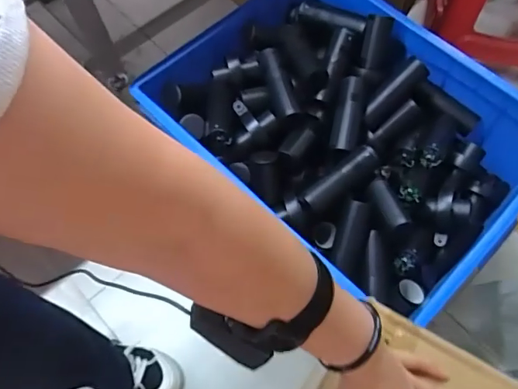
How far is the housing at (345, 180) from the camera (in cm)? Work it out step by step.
Edges: (309, 206), (376, 152)
True span ~ 16.0 cm
Span in the image = sqrt((376 - 309)**2 + (206 - 152)**2) = 86 px
Focal length ~ 460 px
Distance = focal length * true span / span in the image = 460 * 16.0 / 86 = 85.6 cm
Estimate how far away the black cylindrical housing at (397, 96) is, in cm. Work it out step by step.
Edges: (423, 63), (364, 123)
True span ~ 17.7 cm
Span in the image = sqrt((423 - 364)**2 + (123 - 63)**2) = 84 px
Distance = focal length * true span / span in the image = 460 * 17.7 / 84 = 96.9 cm
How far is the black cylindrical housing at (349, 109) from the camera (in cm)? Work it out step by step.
Edges: (354, 75), (342, 151)
True span ~ 15.2 cm
Span in the image = sqrt((354 - 342)**2 + (151 - 75)**2) = 77 px
Distance = focal length * true span / span in the image = 460 * 15.2 / 77 = 90.8 cm
